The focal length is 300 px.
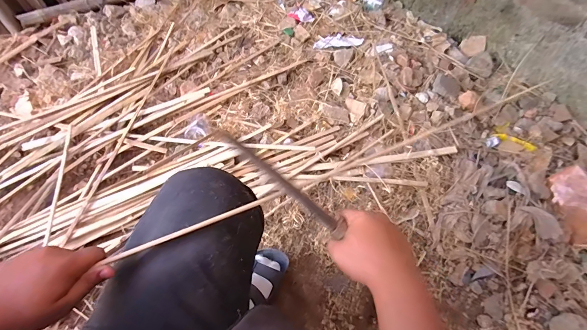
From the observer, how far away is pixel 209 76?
3.585 feet

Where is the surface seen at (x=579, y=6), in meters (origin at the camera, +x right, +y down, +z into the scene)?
(0.888, -0.493, 0.932)

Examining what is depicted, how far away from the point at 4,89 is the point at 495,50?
1.78m

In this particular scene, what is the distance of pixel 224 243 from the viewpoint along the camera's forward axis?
1.334 ft

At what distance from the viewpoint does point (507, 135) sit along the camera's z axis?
99.8cm

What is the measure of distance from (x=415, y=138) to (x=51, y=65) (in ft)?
4.25

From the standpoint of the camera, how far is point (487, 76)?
111.2 centimetres

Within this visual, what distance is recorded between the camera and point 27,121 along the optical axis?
94.9cm

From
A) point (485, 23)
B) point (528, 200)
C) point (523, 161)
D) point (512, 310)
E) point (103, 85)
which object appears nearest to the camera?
point (512, 310)

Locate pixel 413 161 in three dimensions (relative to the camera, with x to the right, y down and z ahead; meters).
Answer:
(0.360, -0.010, 0.899)

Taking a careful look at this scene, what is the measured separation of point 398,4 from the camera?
132.0 centimetres

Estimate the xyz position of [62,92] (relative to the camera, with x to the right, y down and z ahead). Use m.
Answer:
(-0.787, -0.246, 1.019)

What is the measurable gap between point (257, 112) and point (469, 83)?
78.7 cm

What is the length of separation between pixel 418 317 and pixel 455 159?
0.73m

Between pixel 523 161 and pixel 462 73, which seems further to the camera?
pixel 462 73

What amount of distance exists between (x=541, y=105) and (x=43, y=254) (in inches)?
54.36

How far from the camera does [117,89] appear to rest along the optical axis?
102.2 centimetres

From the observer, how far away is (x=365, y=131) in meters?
0.95

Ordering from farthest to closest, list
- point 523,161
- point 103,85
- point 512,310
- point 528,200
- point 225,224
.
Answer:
point 103,85
point 523,161
point 528,200
point 512,310
point 225,224

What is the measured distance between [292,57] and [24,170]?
92.3 cm

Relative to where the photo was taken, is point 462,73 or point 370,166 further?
point 462,73

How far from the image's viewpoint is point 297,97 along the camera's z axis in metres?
1.03

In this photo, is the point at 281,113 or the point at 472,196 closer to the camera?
the point at 472,196
